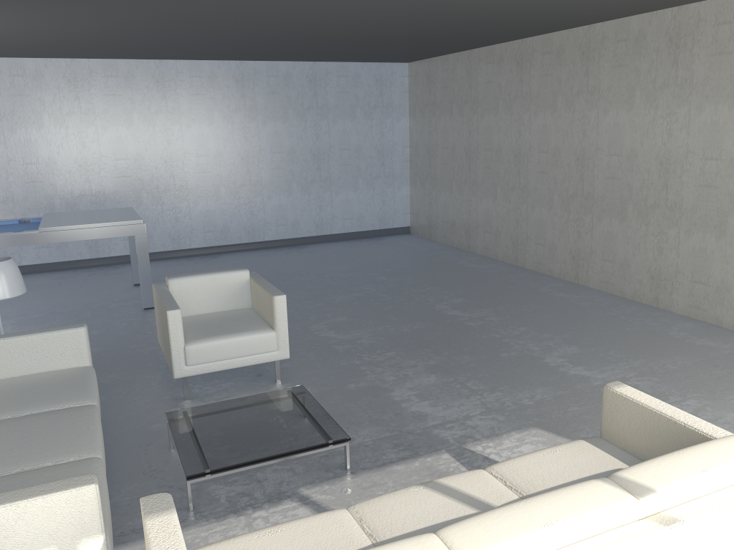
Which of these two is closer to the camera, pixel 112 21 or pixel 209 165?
pixel 112 21

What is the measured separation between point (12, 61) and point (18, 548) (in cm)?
688

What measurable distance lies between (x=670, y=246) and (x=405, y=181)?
4731 millimetres

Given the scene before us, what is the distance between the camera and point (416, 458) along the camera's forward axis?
10.5ft

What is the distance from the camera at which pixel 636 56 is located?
5.50 metres

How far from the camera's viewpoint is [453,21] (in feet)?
18.2

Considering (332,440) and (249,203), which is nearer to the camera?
(332,440)

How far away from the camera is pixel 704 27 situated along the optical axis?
4897mm

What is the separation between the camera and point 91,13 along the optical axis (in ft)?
15.3

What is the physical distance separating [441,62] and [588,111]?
281 centimetres

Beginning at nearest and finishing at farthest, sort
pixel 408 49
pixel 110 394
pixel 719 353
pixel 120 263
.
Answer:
pixel 110 394 < pixel 719 353 < pixel 408 49 < pixel 120 263

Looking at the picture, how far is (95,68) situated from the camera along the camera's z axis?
7.56 meters

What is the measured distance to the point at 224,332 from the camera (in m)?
4.05

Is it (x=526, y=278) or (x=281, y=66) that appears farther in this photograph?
(x=281, y=66)

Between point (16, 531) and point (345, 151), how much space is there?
763 centimetres

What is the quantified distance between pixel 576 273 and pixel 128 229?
4.40m

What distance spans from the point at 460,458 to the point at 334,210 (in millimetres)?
6324

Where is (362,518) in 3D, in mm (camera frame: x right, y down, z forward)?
(-16, 815, 2124)

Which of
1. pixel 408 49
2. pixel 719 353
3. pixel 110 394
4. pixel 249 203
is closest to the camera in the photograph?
pixel 110 394

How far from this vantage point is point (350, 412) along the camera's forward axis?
3.75m

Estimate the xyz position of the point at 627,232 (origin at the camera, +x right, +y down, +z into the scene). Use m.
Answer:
(2.39, -0.39, 5.83)

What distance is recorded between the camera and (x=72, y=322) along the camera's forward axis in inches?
224

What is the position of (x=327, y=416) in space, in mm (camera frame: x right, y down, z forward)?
(-201, 730, 3279)
